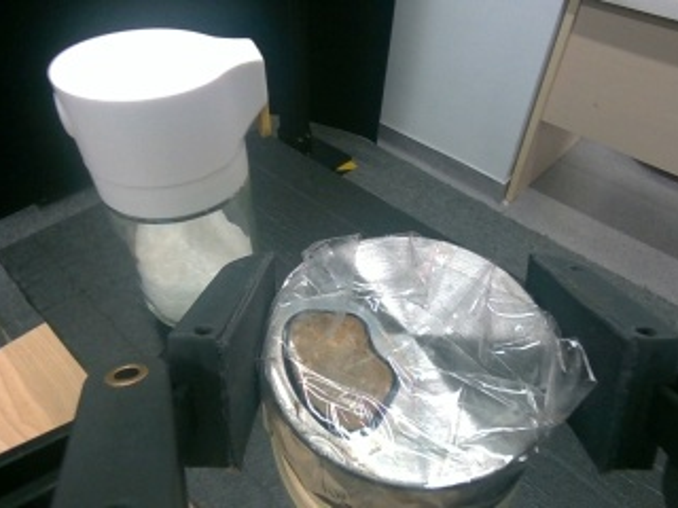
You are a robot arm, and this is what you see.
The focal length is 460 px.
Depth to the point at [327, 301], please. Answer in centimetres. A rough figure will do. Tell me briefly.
The estimated depth of the point at [327, 301] from the camera is 9 centimetres.

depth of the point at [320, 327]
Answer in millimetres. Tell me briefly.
The point at [320, 327] sits 86 millimetres from the camera.

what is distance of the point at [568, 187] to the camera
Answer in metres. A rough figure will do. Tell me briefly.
Along the camera's viewing axis, the point at [568, 187] is 1.76 metres out.

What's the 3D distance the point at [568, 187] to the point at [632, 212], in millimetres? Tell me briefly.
From the point at [568, 187] to the point at [632, 212] it is 242 millimetres.

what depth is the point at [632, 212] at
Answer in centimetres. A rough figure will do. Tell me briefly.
Relative to the camera, the point at [632, 212] sits at a depth of 165 centimetres.

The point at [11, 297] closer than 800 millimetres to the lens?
No.

